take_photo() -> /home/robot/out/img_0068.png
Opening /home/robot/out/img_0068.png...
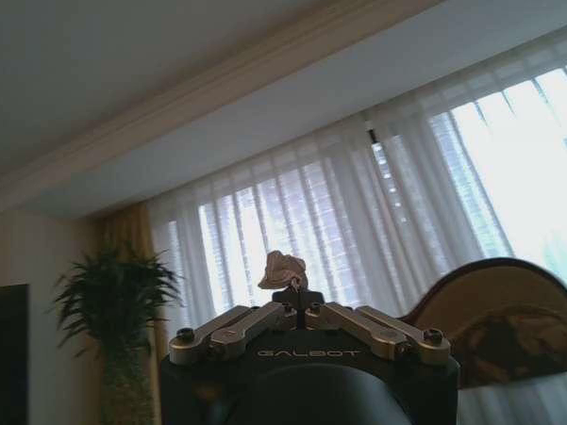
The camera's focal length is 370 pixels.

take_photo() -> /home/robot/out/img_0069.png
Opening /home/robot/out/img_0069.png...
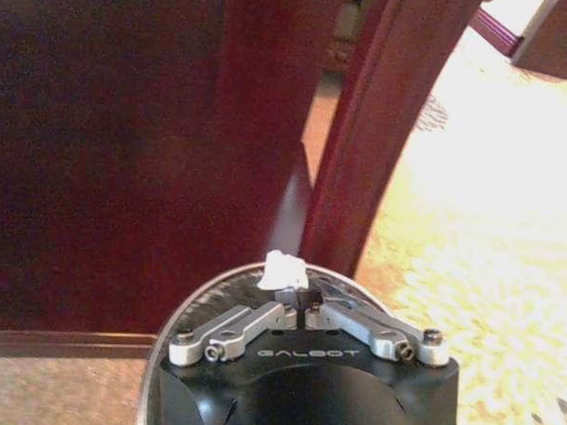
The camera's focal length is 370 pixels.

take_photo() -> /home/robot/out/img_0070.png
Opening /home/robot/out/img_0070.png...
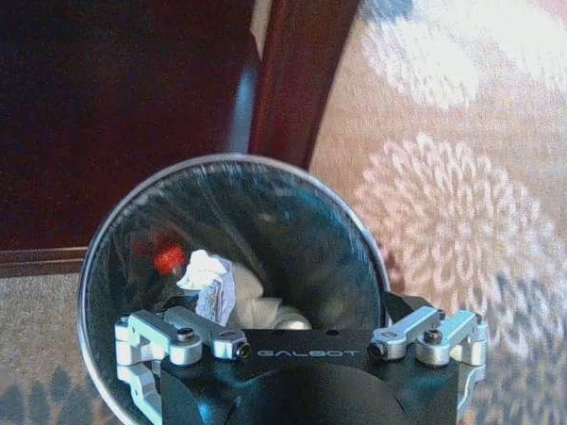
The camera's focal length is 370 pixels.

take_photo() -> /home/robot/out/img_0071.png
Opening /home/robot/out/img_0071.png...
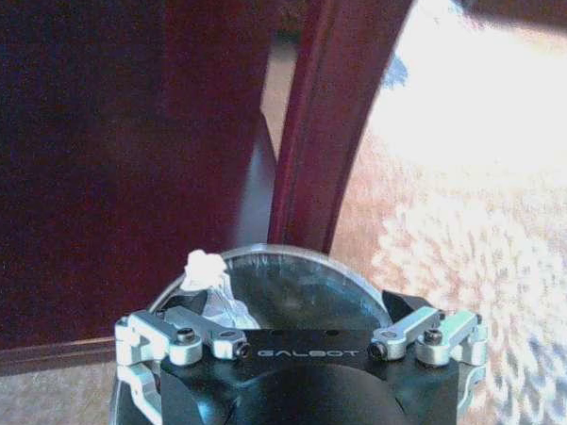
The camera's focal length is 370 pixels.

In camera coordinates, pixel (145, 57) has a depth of 1.9ft.
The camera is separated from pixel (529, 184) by 3.0ft.
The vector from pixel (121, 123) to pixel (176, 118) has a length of 0.3ft.
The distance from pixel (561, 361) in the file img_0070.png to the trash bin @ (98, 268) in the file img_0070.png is 2.3ft.
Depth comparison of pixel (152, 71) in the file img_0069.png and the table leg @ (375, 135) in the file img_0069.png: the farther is pixel (152, 71) in the file img_0069.png.
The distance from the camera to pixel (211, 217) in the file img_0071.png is 1.9ft.
